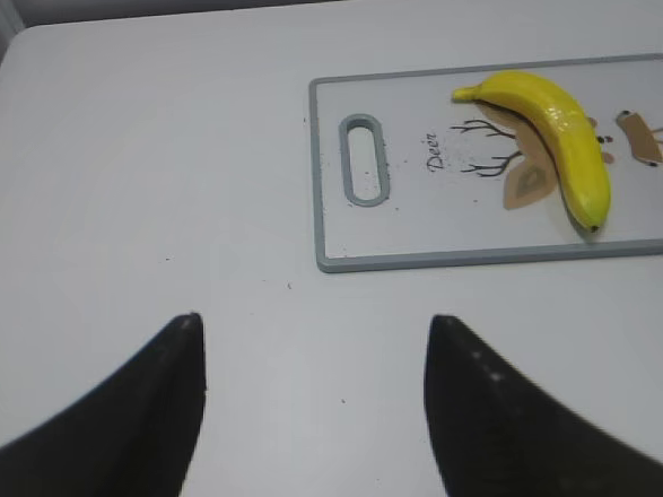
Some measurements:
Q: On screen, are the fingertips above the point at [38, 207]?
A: no
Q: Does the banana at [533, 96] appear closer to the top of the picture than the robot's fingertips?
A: yes
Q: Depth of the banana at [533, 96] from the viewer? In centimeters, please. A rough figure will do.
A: 50
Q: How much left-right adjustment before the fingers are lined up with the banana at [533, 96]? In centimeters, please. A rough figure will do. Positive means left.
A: -20
